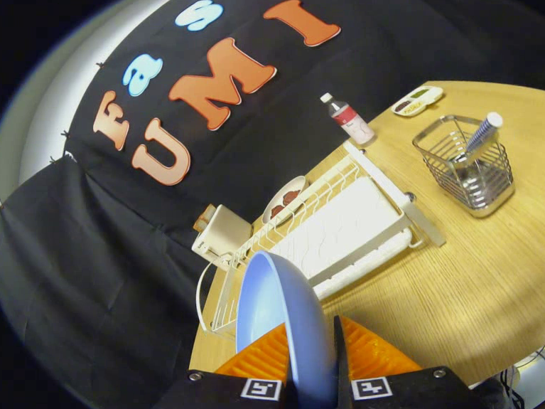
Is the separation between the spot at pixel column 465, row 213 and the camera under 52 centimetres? yes
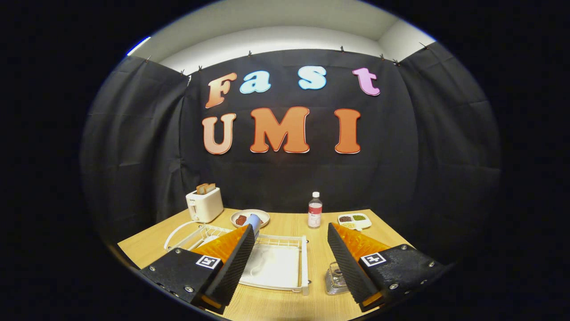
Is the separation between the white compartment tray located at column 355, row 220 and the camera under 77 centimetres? yes
